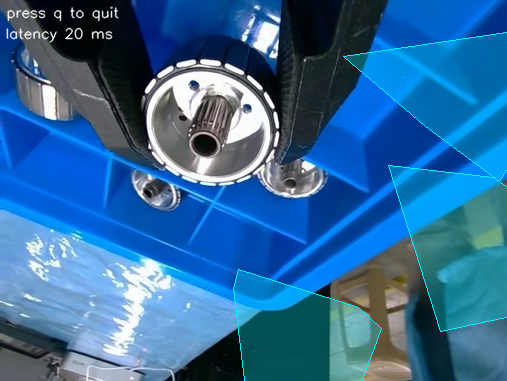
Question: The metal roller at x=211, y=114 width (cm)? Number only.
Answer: 3.3

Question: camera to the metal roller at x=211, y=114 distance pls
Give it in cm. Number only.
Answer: 7.4

